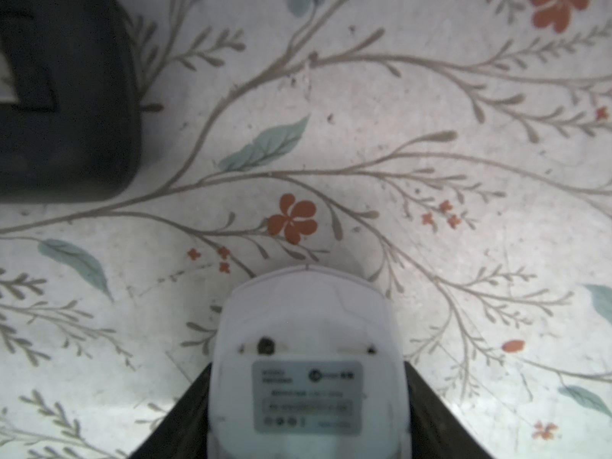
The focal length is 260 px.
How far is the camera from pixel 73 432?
4.06 inches

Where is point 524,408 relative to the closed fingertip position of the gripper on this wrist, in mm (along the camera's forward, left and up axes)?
(8, -87, -17)

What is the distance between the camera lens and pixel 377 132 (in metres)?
0.07

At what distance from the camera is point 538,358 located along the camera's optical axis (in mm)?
96

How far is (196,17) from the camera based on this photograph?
0.07 m

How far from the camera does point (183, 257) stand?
83 mm

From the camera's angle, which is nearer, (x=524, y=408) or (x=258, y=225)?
(x=258, y=225)

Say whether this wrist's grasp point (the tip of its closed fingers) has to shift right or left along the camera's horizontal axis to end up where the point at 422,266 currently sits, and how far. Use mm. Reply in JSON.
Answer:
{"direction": "right", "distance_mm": 39}

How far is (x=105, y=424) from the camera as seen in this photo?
0.10 meters

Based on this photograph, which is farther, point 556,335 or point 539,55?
point 556,335

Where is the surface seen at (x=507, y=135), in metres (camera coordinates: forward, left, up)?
(0.075, -0.058, 0.025)

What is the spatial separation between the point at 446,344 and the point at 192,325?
0.09 meters

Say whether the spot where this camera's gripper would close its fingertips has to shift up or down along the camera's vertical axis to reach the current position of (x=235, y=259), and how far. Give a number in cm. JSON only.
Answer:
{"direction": "up", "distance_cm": 4.1}

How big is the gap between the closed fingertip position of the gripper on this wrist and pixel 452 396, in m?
0.06

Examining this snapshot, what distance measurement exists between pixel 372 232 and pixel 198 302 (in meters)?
0.06

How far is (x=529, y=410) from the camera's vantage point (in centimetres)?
10.3

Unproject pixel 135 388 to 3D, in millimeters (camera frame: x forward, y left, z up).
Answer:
(97, 65, -56)

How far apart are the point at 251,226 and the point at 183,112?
0.116 feet

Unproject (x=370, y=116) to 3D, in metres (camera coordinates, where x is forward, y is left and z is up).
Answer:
(0.073, -0.018, 0.030)

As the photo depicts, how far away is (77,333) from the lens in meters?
0.09

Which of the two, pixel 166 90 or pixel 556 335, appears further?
pixel 556 335

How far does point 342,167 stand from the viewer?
0.251ft

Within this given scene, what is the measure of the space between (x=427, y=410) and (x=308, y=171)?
65 mm

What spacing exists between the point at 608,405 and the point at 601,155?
3.79 inches
